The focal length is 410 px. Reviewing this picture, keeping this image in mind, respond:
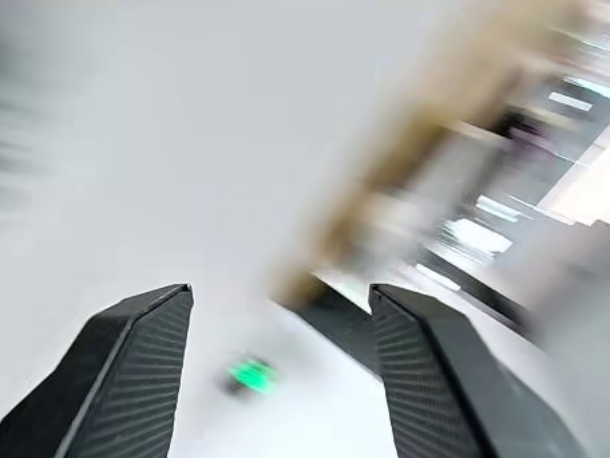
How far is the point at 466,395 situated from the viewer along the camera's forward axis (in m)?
0.057

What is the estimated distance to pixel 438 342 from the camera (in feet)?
0.216

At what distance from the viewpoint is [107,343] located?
0.066 metres

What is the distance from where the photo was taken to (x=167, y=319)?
0.285ft

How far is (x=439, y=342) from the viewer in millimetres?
66

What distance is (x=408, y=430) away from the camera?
0.242ft

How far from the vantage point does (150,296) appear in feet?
0.284

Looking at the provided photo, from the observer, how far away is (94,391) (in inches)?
2.26

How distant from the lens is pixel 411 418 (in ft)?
0.237

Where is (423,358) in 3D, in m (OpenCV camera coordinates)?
(0.020, 0.022, 0.068)
